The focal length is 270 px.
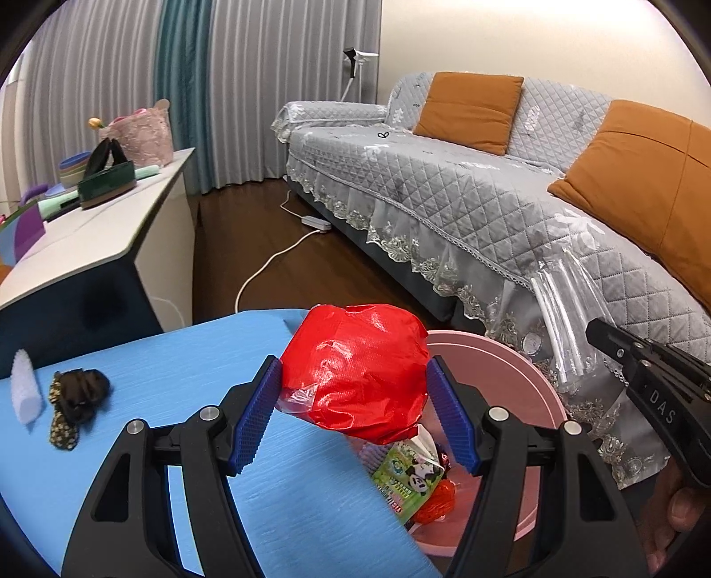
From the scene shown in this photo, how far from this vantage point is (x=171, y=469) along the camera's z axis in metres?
0.129

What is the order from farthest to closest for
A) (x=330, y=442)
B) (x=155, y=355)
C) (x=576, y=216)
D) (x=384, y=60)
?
(x=384, y=60) > (x=576, y=216) > (x=155, y=355) > (x=330, y=442)

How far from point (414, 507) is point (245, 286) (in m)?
0.756

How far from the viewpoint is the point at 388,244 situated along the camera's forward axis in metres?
0.693

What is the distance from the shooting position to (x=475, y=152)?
80.7cm

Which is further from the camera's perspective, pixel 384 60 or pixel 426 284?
pixel 384 60

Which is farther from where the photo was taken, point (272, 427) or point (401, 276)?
point (401, 276)

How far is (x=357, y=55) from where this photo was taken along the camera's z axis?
1.415 m

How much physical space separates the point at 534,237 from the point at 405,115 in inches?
55.17

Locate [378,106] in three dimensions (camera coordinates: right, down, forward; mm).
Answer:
(147, -1177, 1475)

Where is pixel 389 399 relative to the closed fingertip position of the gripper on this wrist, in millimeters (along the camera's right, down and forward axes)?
(14, 10, -24)

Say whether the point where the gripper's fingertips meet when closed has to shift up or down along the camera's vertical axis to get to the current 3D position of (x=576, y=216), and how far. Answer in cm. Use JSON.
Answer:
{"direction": "up", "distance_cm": 14.7}

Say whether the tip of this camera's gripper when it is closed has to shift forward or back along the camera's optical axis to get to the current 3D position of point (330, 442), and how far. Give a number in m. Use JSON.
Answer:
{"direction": "forward", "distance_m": 0.039}

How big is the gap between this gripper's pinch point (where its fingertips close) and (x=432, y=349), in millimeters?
207

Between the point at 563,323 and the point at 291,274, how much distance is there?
81.7cm

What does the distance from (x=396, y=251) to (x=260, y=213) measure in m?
0.943

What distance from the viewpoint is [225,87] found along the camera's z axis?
1337 millimetres

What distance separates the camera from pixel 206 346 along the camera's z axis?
0.748 feet

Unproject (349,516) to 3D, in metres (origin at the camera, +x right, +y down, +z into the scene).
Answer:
(-0.004, 0.139, 0.125)

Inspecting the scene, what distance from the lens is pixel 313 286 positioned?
2.738 feet

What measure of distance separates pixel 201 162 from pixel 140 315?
1.823 meters

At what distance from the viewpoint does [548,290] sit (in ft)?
0.574

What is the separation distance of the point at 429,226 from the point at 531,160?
684 mm

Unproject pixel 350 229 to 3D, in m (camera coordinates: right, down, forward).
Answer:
(-0.018, -0.210, 0.938)

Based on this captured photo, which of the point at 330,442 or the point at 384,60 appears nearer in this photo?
the point at 330,442

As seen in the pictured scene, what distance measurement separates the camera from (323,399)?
0.327 feet

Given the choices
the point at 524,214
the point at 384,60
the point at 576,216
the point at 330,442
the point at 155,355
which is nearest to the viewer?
the point at 330,442
